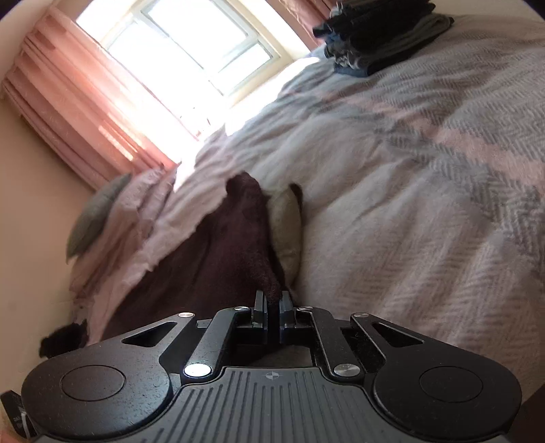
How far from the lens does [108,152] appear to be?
162.1 cm

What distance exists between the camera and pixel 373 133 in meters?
0.281

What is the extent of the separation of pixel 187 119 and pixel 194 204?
1921 millimetres

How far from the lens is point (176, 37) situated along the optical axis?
5.816ft

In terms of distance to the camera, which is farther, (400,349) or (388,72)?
(388,72)

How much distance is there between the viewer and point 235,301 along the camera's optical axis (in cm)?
20.7

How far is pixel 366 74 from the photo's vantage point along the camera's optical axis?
0.427m

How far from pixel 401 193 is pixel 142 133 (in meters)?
1.945

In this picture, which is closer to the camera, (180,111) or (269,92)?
(269,92)

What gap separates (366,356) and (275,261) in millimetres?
147

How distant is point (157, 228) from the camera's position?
2.689 ft

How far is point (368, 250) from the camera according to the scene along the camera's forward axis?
176 mm

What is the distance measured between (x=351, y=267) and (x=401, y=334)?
0.103m

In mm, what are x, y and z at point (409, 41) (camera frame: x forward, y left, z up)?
(364, -297, 425)

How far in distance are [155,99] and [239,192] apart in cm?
171.4

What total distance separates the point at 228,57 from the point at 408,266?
2.652 m

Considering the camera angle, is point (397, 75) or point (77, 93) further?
point (77, 93)

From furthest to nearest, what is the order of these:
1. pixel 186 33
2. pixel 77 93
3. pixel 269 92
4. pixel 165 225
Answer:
pixel 186 33
pixel 77 93
pixel 269 92
pixel 165 225

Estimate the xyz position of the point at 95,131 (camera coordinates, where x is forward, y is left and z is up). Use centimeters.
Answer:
(150.6, 136.8, 83.4)

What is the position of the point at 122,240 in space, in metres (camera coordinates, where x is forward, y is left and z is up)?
(0.870, 0.578, -0.004)

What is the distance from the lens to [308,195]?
0.930ft

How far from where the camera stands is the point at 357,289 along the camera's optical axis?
0.162 metres

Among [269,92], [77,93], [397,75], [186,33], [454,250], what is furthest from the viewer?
[186,33]
